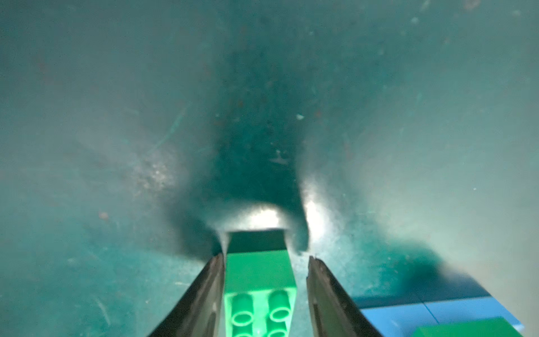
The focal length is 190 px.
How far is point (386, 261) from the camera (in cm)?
11.1
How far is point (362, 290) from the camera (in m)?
0.121
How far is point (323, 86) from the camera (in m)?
0.066
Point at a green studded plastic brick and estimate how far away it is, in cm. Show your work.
Location: (259, 298)
Edges: (224, 293), (296, 293)
Size in pixels = 296 - 224 = 72 px
Actual size ≈ 3.0 cm
Distance = focal length · actual size / size in pixels = 190 · 3.0 / 72 = 7.9 cm
